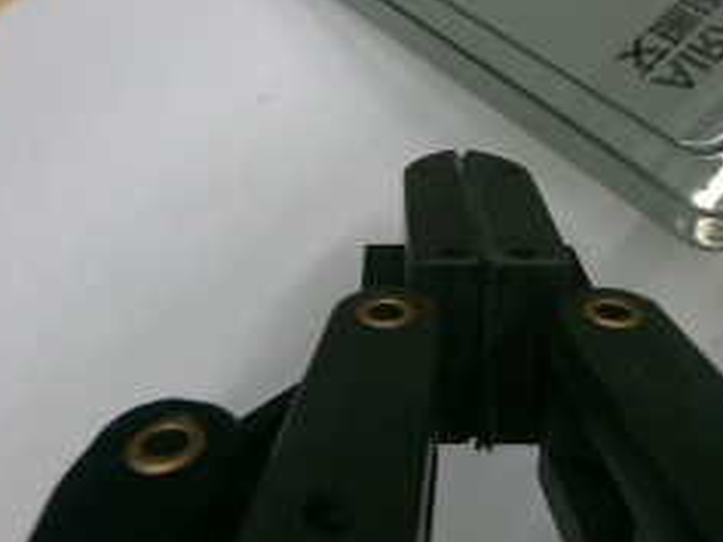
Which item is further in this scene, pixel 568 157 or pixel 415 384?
pixel 568 157

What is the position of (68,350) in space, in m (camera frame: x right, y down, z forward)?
(-0.059, 0.016, 0.140)

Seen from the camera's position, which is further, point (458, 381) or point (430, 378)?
point (458, 381)

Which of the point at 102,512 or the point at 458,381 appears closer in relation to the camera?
the point at 102,512

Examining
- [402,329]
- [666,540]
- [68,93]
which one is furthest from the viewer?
[68,93]

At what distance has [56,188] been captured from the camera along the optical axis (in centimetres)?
15.4

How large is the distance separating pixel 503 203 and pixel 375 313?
0.030 m

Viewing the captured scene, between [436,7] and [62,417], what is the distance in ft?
0.377

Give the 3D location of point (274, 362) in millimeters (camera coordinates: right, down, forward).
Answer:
(-16, 17, 130)

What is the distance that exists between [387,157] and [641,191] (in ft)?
0.171

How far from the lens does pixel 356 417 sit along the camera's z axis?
0.063 metres

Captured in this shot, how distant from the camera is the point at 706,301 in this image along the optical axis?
0.117 metres

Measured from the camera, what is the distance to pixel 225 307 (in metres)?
0.136

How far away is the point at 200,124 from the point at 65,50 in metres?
0.046

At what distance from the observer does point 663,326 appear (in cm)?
7.4

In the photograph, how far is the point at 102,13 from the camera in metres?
0.170

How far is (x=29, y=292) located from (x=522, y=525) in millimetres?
110

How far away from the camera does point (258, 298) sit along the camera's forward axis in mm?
135

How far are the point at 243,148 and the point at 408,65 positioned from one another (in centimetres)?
4.2

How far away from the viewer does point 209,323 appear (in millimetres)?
136

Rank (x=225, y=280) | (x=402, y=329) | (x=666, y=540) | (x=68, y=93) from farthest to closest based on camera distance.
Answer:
(x=68, y=93)
(x=225, y=280)
(x=402, y=329)
(x=666, y=540)

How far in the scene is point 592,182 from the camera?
12.9cm

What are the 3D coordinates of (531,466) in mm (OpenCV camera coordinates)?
(30, 34, 114)
